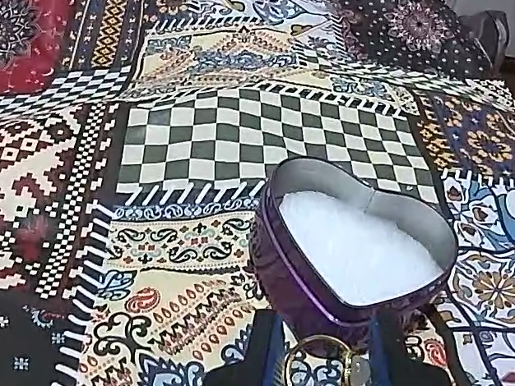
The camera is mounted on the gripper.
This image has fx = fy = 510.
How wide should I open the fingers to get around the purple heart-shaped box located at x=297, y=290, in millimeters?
approx. 86 mm

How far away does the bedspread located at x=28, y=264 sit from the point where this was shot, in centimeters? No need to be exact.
approx. 21 cm

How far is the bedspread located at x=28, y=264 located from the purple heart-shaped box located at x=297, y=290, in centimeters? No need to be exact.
approx. 13 cm

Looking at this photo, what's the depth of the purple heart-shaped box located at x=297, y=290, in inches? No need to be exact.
approx. 8 in

